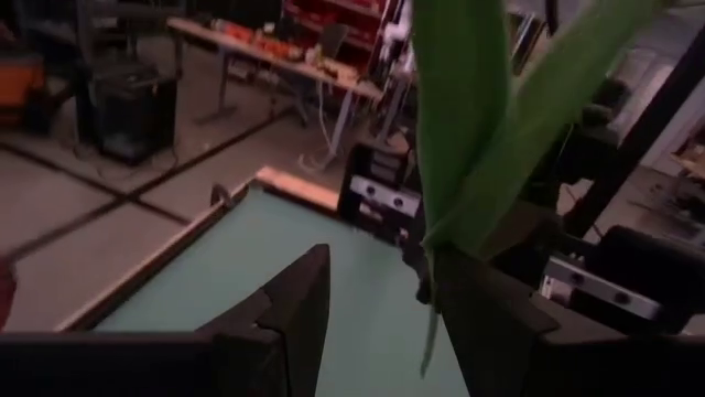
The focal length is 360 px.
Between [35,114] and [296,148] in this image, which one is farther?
[296,148]

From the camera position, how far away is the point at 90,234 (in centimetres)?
177.9

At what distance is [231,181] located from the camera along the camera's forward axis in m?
2.562

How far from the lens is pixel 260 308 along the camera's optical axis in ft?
0.217

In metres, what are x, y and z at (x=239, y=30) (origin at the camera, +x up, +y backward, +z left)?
(1.444, -2.989, 0.971)

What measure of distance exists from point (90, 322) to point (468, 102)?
61.1 cm

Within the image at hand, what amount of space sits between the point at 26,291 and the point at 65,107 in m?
1.855

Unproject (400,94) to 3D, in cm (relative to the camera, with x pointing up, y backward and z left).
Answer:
(87.7, -291.6, -37.4)

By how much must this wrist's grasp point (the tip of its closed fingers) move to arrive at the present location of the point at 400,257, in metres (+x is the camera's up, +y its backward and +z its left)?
(-0.115, -0.749, -0.100)

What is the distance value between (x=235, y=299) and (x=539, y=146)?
2.016 feet

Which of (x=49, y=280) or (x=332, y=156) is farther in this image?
(x=332, y=156)

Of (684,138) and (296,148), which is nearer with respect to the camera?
(296,148)

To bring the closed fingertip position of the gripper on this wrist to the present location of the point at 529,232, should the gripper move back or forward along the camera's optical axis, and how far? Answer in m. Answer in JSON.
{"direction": "forward", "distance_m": 0.061}

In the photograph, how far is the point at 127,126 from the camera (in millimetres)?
2270

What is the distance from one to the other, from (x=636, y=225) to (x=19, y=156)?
5.537 meters

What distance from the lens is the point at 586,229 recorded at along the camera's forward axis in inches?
28.82

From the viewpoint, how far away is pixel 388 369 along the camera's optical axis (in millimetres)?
588

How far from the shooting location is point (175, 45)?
407.5 centimetres

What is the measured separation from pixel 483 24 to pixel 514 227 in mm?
117

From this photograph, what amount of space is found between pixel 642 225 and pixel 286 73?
171.17 inches

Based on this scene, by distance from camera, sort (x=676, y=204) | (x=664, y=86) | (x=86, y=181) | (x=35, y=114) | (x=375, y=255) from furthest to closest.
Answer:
1. (x=676, y=204)
2. (x=35, y=114)
3. (x=86, y=181)
4. (x=375, y=255)
5. (x=664, y=86)

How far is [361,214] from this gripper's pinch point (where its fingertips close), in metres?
0.118

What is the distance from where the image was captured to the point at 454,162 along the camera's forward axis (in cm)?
9.5

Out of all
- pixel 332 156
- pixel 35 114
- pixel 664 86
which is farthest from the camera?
pixel 332 156

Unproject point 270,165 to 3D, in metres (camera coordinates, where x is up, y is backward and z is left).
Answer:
(0.292, -2.926, 0.691)

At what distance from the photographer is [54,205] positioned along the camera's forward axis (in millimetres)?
1866

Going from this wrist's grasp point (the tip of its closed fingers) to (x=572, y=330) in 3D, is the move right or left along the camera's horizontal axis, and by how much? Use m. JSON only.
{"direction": "right", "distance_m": 0.026}
